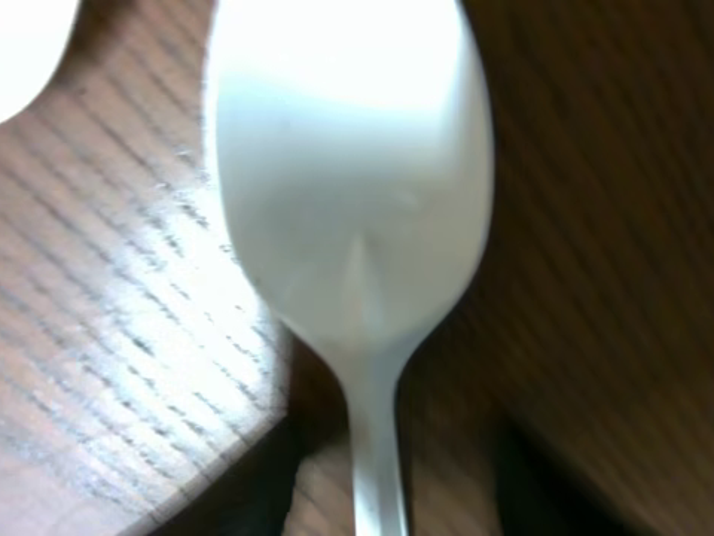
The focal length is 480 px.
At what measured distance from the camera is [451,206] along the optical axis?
0.071 metres

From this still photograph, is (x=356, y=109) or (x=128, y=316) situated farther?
(x=128, y=316)

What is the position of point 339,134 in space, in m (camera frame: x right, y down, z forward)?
(-0.002, -0.019, 0.068)

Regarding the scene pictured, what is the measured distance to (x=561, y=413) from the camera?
9.4 cm

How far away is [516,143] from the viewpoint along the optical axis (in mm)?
74

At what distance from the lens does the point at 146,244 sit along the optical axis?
0.083 m

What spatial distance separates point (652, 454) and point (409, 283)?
0.228 ft

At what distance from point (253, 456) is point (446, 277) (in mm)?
40

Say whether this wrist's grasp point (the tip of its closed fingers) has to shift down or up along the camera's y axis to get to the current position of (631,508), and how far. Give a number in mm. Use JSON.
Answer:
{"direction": "down", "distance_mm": 20}

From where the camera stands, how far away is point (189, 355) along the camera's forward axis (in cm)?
9.1

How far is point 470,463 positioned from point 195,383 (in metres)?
0.058

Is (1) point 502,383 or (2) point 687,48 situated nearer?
(2) point 687,48

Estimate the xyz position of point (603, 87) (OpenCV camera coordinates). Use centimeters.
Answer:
(3.7, -2.7, 7.1)

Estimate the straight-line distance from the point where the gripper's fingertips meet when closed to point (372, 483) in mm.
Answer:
12

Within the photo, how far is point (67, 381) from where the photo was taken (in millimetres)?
94

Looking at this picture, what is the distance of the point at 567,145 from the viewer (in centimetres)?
7.4

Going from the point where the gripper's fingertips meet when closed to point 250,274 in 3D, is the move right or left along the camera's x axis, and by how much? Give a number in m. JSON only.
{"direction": "left", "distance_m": 0.022}

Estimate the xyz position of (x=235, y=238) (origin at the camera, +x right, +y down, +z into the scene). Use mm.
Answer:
(-19, -4, 76)

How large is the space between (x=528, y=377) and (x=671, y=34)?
62 mm

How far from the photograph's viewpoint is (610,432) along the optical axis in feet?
0.314

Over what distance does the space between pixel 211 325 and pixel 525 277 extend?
0.056m

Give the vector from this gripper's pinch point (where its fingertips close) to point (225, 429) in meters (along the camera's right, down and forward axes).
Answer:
(-0.031, -0.002, 0.003)

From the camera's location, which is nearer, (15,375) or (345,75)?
(345,75)

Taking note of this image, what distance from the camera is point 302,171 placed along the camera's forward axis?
0.070 meters
